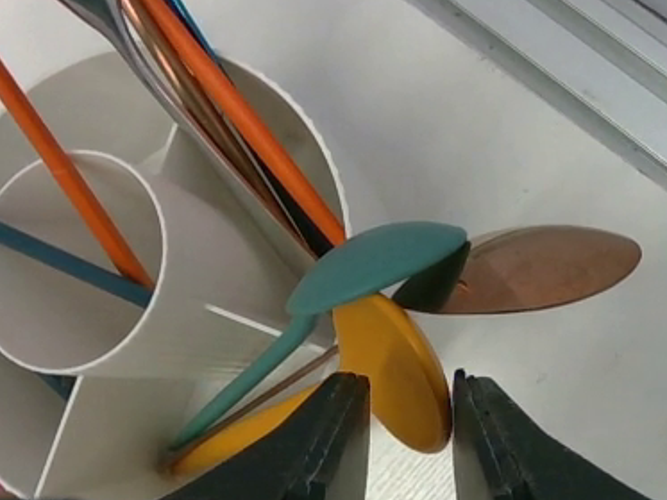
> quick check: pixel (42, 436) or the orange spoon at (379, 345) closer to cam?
The orange spoon at (379, 345)
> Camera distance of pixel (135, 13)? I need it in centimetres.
21.0 cm
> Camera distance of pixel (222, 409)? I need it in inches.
9.1 in
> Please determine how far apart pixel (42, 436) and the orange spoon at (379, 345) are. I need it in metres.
0.153 m
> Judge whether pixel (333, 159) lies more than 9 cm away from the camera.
Yes
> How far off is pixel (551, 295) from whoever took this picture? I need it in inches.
4.9 in
